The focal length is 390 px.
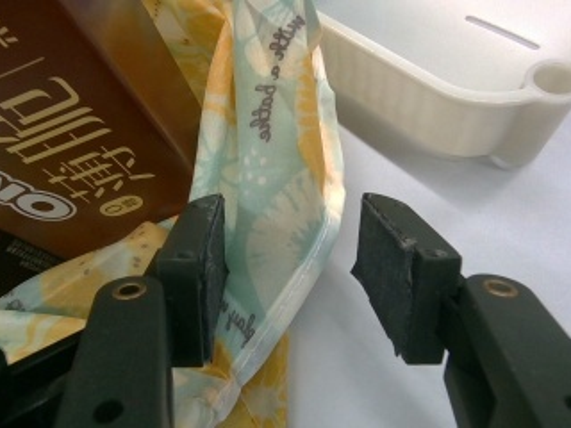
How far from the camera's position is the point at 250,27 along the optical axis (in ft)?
0.287

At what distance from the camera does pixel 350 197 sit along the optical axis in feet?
0.521

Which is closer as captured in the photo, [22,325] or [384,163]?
[22,325]

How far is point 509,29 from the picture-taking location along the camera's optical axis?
17.7 centimetres

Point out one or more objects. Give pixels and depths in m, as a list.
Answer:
- Oreo box (27, 116): 0.073 m

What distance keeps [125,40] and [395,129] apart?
118mm

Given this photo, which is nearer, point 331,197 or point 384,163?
point 331,197

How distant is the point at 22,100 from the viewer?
0.230 ft

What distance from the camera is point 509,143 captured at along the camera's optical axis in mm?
139

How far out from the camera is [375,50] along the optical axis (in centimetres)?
13.8

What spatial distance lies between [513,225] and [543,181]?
0.022 m

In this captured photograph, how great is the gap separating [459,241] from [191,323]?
10.8 cm

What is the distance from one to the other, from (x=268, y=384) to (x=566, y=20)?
19.5 cm

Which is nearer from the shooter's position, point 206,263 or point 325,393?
point 206,263

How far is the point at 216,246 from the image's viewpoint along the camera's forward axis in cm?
8.2

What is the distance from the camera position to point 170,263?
68 millimetres

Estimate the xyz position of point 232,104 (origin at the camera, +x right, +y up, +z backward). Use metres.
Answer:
(-0.014, 0.030, -0.104)

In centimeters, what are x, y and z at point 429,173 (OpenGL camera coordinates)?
(5.7, 1.6, -15.7)
